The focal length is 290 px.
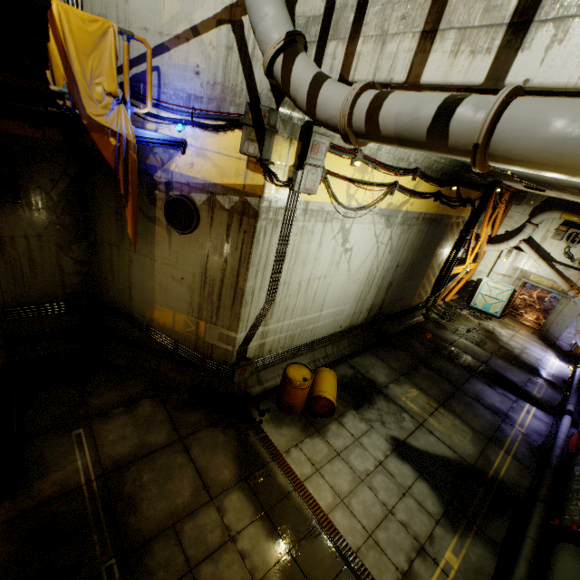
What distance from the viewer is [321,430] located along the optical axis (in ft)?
25.0

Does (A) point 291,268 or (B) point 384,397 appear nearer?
(A) point 291,268

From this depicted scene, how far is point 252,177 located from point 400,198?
208 inches

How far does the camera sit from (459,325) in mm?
15555

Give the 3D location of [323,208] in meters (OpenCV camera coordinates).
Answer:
(0.79, -1.94, 6.92)

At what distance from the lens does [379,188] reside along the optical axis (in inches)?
314

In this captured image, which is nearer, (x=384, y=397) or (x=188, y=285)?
(x=188, y=285)

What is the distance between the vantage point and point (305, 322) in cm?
879

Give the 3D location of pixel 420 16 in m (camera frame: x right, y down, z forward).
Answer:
(1.39, -2.91, 3.09)

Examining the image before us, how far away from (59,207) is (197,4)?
195 inches

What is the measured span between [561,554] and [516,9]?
883 cm

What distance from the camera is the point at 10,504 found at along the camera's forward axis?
4898 millimetres

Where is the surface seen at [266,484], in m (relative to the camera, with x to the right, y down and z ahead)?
(-0.49, 4.10, 6.12)

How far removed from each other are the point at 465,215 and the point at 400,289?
467cm

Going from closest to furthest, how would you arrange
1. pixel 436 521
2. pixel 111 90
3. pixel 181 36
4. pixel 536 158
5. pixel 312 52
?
1. pixel 536 158
2. pixel 312 52
3. pixel 111 90
4. pixel 181 36
5. pixel 436 521

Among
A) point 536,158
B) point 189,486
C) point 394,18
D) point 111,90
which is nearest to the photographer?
point 536,158

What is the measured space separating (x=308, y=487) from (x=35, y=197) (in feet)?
28.0

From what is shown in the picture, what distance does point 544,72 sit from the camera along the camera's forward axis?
2.44m

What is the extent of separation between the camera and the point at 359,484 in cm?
657

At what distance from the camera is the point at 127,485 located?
553 centimetres

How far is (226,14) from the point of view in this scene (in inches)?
185

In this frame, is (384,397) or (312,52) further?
(384,397)

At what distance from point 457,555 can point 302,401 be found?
4248mm
